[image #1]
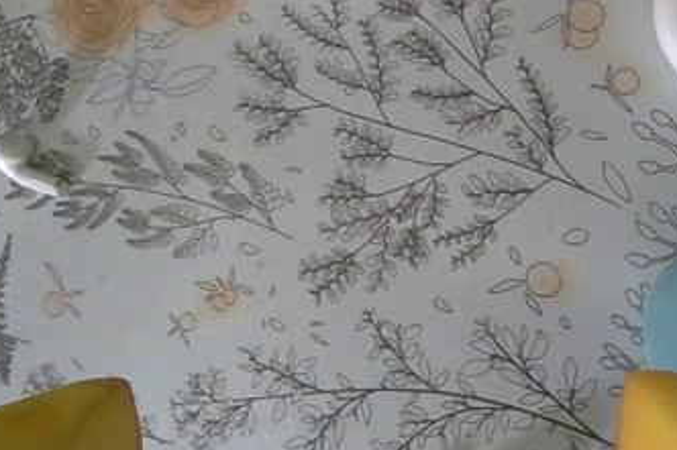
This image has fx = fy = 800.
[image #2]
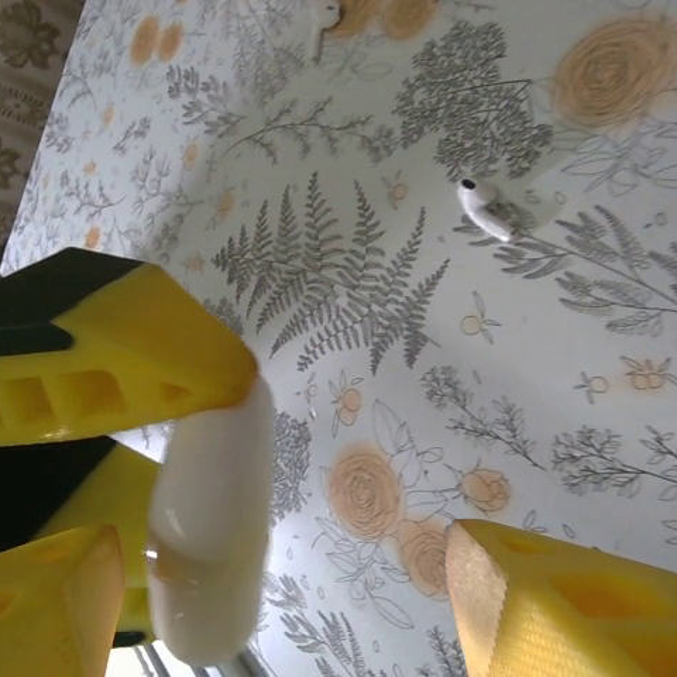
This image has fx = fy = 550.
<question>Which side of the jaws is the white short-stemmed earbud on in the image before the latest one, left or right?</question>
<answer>Left</answer>
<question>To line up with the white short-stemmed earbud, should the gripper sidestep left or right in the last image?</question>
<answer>Right</answer>
